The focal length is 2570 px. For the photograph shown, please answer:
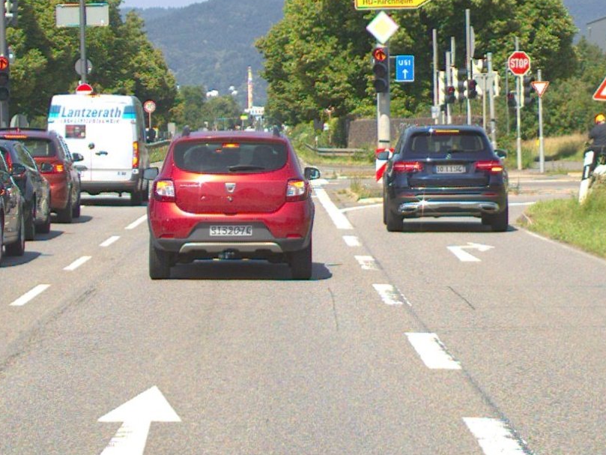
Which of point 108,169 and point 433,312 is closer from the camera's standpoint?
point 433,312

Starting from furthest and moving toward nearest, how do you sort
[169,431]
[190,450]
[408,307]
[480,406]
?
[408,307] → [480,406] → [169,431] → [190,450]

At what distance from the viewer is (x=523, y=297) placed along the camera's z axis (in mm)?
23650

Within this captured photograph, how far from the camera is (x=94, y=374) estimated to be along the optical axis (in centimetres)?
1640

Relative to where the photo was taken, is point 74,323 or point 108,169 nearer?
point 74,323

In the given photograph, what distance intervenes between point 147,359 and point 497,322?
4205 millimetres

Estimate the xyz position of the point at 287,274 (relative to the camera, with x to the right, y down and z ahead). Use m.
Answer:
(-0.17, 0.49, 27.08)

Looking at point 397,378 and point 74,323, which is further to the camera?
point 74,323

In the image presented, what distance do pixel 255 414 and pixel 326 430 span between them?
0.82m

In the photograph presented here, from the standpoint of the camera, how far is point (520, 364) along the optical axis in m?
17.1

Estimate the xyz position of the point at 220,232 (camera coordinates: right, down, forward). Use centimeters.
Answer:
(-84, 5, 2618)

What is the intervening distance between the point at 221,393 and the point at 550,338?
4490 mm

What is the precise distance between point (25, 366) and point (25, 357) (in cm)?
63

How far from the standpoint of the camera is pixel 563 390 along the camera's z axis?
15.4 metres

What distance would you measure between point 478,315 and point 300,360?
4343mm

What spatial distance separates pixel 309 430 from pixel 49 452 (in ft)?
4.93

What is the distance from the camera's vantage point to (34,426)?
13493mm

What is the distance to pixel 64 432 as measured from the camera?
43.1 ft

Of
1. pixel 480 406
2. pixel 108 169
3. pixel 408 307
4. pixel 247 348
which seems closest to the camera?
pixel 480 406

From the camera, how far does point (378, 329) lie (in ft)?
65.1

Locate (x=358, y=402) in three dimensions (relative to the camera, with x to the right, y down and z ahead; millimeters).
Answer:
(318, 994, 14676)

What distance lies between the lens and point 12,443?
1270cm

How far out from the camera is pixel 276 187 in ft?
85.7
